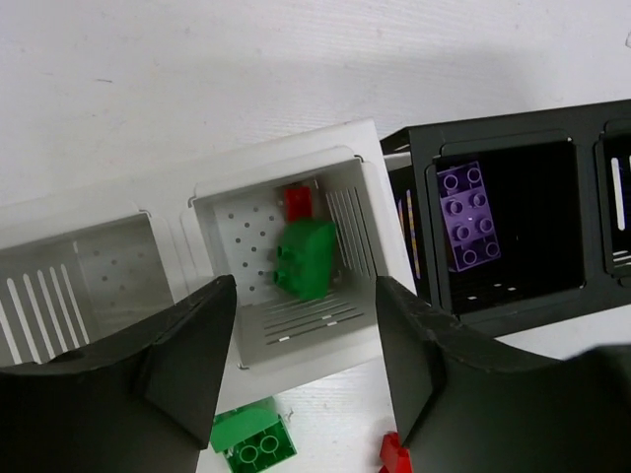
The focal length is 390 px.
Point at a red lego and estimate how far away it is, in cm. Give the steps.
Pixel: (297, 197)
Opposite edges: (297, 188), (300, 218)
Size in the image = sqrt((300 - 297)^2 + (218 - 188)^2) = 30 px
Actual size ≈ 2.1 cm
Depth = focal length * actual size / size in the image = 390 * 2.1 / 30 = 27.3 cm
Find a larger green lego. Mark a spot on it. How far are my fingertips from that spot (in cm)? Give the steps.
Where the fingertips would meet: at (303, 284), depth ≈ 14.9 cm
Larger green lego: at (250, 436), depth ≈ 26.7 cm
Ahead = object depth - fingertip depth = 26.7 - 14.9 = 11.8 cm
Right of the fingertips ≈ -4.1 cm
Down from the fingertips ≈ 11.9 cm
Distance = sqrt(ahead^2 + right^2 + down^2) = sqrt(11.8^2 + (-4.1)^2 + 11.9^2) = 17.3 cm
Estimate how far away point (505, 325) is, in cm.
18.8
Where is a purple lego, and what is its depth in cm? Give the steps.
Pixel: (465, 207)
Opposite edges: (453, 167), (476, 265)
Size in the image = sqrt((476 - 453)^2 + (265 - 167)^2) = 101 px
Actual size ≈ 6.2 cm
Depth = focal length * actual size / size in the image = 390 * 6.2 / 101 = 23.9 cm
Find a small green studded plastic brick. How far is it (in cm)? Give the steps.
Pixel: (308, 241)
Opposite edges: (299, 298), (309, 220)
Size in the image = sqrt((309 - 299)^2 + (298 - 220)^2) = 79 px
Actual size ≈ 5.0 cm
Depth = focal length * actual size / size in the image = 390 * 5.0 / 79 = 24.7 cm
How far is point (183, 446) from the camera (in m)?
0.10
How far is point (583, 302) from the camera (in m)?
0.20
